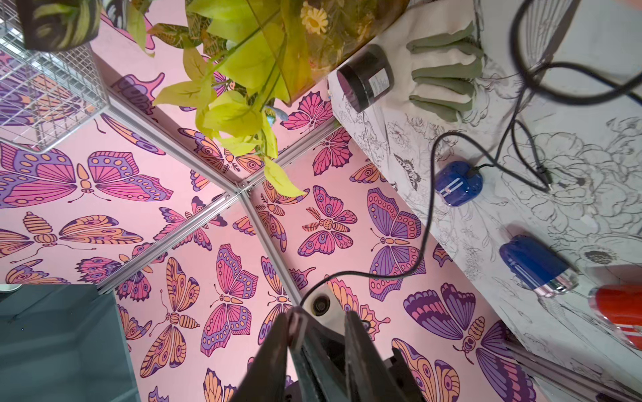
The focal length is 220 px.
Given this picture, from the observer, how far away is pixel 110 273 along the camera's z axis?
2.468ft

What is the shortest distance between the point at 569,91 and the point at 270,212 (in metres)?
0.69

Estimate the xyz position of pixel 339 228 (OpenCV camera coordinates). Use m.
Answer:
(0.076, 0.091, 0.703)

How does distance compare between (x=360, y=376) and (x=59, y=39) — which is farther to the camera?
(x=59, y=39)

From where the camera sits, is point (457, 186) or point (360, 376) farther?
point (457, 186)

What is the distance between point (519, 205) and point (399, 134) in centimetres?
21.2

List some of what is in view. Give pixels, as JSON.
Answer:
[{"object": "black cable", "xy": [430, 208]}]

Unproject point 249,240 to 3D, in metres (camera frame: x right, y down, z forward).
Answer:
(-0.214, 0.133, 0.740)

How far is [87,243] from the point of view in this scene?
603 mm

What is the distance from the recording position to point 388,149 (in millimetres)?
503

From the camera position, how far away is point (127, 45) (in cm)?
35.3

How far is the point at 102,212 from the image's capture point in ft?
1.84

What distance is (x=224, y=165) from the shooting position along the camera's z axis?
26.30 inches

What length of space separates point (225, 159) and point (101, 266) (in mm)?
510

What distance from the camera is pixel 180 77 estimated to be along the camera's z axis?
0.43 metres

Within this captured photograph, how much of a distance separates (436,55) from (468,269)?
1.425 feet

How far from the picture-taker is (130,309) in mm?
751

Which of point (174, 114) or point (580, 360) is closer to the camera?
point (580, 360)
